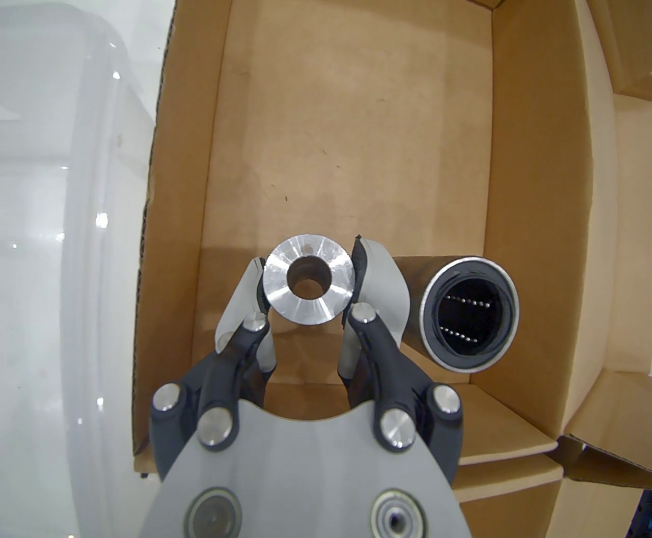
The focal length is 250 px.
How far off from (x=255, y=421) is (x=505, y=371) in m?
0.177

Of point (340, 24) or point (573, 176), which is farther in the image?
point (340, 24)

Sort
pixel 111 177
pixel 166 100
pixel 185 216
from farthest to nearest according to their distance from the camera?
pixel 111 177, pixel 185 216, pixel 166 100

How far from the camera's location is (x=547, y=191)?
139 mm

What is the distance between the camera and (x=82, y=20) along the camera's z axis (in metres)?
0.143

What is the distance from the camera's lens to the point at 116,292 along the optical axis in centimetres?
15.0

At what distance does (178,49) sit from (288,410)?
186 mm

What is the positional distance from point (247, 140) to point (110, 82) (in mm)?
95

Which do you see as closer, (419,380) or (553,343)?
(419,380)

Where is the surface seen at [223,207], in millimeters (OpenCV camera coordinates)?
(-59, -34, 155)

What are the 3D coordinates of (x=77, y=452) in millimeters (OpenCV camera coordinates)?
(-161, 131, 149)

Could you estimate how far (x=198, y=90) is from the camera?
12.3cm

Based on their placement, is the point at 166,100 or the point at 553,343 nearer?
the point at 166,100

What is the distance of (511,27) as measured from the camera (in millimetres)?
161

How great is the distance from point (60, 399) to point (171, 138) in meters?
0.183

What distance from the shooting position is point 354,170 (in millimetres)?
166

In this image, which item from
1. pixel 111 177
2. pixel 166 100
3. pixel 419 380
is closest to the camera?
pixel 419 380

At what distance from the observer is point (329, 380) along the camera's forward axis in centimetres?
16.6

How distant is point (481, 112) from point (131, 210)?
0.850 ft

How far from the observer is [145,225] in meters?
0.091

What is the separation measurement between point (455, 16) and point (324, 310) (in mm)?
249

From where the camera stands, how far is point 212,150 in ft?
0.503

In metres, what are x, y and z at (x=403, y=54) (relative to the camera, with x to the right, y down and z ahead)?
(0.065, -0.150, 0.168)
